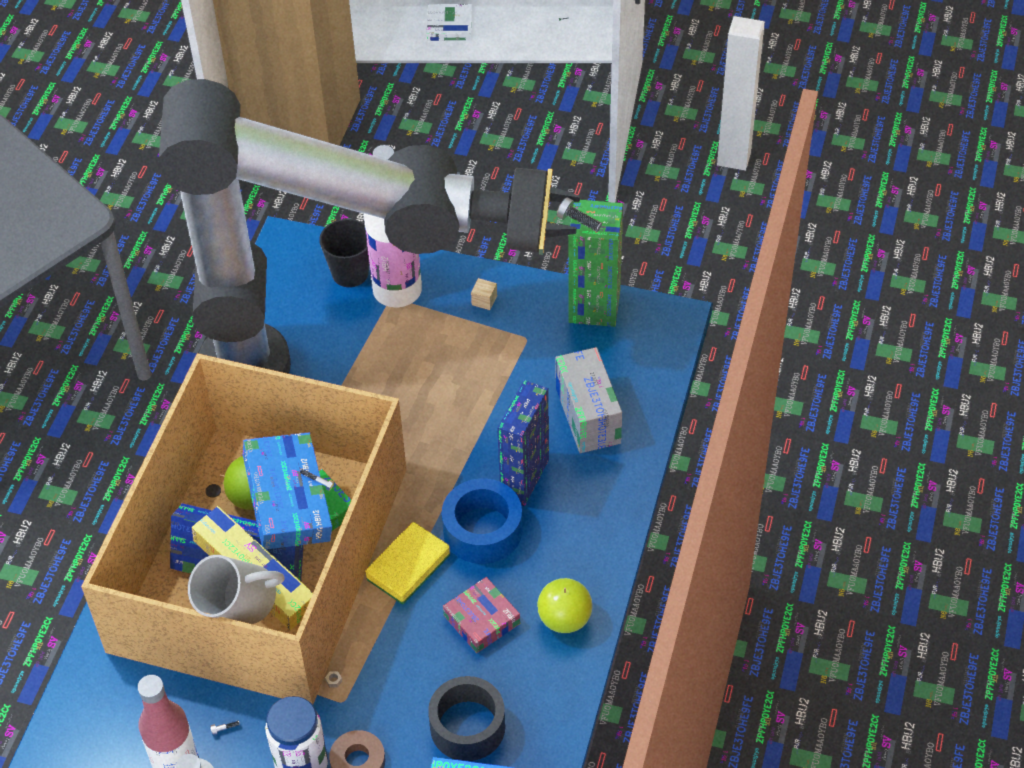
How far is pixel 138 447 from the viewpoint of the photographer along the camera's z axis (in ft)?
12.836

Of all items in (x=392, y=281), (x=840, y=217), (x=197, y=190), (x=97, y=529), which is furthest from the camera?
(x=840, y=217)

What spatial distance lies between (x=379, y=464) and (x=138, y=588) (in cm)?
38.0

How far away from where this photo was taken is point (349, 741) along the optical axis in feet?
8.536

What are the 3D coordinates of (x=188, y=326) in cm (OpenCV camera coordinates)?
(-66.5, -11.8, 409.8)

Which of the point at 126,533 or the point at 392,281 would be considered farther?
the point at 392,281

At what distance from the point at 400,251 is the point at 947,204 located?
5.574 feet

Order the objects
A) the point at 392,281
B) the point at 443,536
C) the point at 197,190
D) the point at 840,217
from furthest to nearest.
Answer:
1. the point at 840,217
2. the point at 392,281
3. the point at 443,536
4. the point at 197,190

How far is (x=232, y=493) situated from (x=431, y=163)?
54.0 centimetres

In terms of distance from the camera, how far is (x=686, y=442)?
3.892m

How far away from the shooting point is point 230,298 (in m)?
2.794

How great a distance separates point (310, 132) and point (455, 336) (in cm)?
139.9

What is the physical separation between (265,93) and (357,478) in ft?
5.237

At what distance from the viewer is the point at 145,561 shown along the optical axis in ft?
9.078

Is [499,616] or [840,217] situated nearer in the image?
[499,616]

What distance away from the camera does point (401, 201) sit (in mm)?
2723

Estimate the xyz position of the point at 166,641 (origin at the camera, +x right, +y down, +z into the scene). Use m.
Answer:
(-0.456, 0.340, 2.631)

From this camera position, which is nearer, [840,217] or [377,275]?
[377,275]

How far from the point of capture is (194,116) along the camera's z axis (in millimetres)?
2571

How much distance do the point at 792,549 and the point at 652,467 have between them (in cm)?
93.2

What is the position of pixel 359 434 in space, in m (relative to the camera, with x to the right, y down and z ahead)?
(-0.217, 0.072, 2.839)

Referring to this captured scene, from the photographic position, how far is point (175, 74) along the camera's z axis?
4.555 meters

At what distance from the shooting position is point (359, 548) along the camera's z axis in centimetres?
271.9
